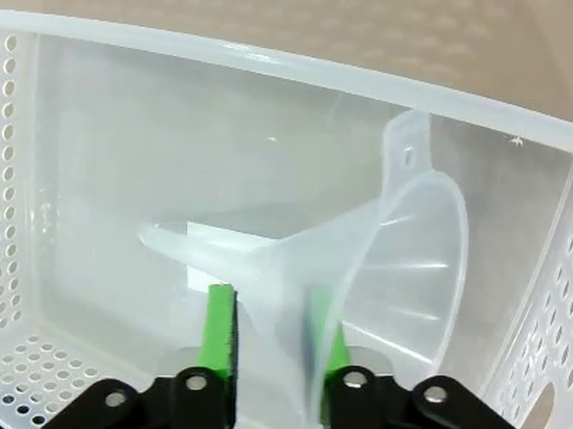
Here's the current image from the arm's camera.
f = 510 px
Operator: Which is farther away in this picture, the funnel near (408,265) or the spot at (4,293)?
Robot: spot at (4,293)
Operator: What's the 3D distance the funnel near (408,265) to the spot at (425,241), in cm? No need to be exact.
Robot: 1
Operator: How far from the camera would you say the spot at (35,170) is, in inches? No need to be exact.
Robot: 10
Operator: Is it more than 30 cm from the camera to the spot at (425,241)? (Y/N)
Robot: N
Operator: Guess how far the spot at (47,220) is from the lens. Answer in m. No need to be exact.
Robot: 0.27
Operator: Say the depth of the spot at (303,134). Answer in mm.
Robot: 203
